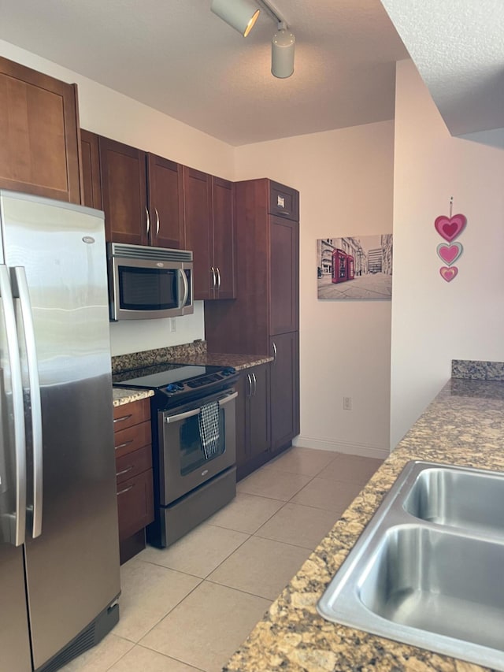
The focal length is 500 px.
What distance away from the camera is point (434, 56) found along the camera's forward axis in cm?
147

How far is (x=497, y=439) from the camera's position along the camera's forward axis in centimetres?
159

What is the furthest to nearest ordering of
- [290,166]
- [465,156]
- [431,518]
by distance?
[290,166]
[465,156]
[431,518]

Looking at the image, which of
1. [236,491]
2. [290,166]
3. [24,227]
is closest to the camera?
[24,227]

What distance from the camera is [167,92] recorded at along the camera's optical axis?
10.7 feet

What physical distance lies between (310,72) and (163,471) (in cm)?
247

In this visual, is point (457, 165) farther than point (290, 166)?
No

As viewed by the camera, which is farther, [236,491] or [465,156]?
[236,491]

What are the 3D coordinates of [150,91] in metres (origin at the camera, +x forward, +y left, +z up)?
(3.24, 0.66, 1.60)

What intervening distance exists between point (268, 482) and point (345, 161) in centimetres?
265

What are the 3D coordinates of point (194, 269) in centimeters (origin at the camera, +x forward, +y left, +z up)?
(351, 41, 47)

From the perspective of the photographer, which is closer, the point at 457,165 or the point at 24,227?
the point at 24,227

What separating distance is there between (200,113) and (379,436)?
2.92m

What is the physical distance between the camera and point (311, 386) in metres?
4.40

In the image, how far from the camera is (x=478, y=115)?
2.16 m

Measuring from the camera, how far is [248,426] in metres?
3.66

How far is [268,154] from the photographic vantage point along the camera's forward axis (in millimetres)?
4426

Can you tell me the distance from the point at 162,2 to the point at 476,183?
1763mm

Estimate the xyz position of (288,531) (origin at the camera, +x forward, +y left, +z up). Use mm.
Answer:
(2926, -216, -1154)

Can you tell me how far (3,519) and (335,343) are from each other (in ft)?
10.2

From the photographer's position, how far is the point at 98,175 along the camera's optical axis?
269 centimetres

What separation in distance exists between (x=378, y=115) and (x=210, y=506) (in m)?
3.07

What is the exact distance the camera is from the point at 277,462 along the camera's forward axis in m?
4.12
